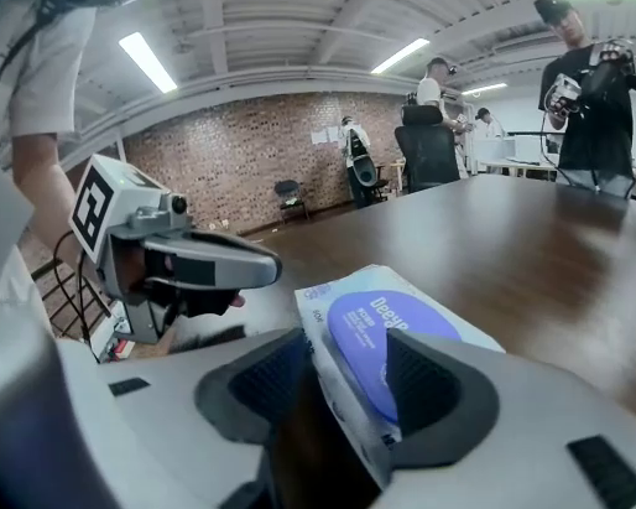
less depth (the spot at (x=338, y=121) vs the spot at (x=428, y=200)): the spot at (x=428, y=200)
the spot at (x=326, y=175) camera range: 3.58 metres
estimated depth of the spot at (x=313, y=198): 3.67 metres
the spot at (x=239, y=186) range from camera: 3.11 metres
